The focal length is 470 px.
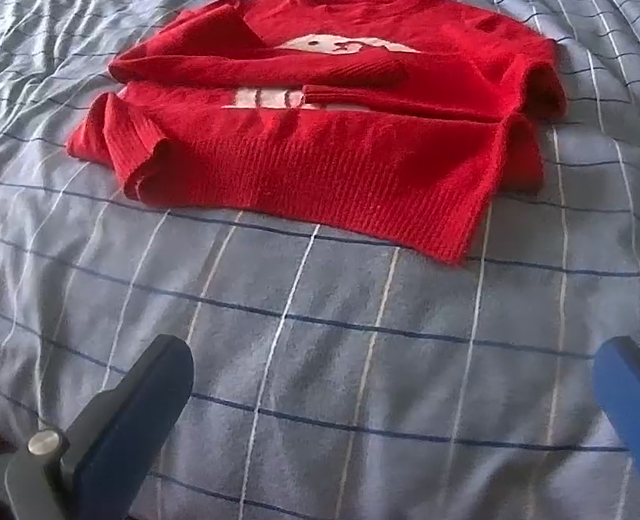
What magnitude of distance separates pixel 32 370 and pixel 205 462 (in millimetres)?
117

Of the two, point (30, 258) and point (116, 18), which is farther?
point (116, 18)

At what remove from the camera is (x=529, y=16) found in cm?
44.7

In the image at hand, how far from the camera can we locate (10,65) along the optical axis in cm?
44.5

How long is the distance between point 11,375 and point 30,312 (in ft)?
0.13

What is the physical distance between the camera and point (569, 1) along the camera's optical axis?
48.4cm

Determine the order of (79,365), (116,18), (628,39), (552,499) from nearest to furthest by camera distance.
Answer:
1. (552,499)
2. (79,365)
3. (628,39)
4. (116,18)

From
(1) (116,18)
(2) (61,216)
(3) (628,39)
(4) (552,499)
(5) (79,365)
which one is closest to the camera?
(4) (552,499)

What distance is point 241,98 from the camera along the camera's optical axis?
0.36 meters

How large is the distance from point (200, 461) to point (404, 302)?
0.385 feet

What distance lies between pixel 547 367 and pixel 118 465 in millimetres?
182

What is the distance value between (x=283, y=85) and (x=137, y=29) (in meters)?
0.25

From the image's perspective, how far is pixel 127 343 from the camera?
0.23 metres

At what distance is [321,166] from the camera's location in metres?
0.27

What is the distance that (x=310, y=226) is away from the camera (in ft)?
0.82

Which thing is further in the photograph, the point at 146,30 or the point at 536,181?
the point at 146,30

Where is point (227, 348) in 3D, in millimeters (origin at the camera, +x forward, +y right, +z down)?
(217, -44, 41)

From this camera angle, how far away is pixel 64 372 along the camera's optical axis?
0.733ft

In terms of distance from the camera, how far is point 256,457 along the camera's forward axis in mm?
190

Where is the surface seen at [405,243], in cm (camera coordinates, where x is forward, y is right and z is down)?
(23.9, 4.3, -0.8)

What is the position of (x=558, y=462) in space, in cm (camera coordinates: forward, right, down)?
(17.1, 9.7, 9.0)

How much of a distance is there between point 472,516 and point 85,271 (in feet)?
0.75

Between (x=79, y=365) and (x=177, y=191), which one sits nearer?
(x=79, y=365)
